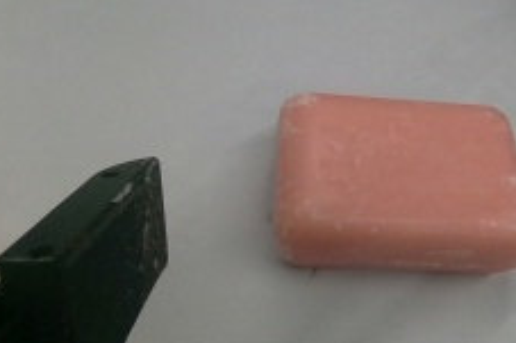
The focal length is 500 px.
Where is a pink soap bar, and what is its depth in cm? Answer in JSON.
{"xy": [403, 185], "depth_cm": 14.3}
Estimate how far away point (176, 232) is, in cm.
15.8
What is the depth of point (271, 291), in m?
0.150
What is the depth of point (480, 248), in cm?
14.1
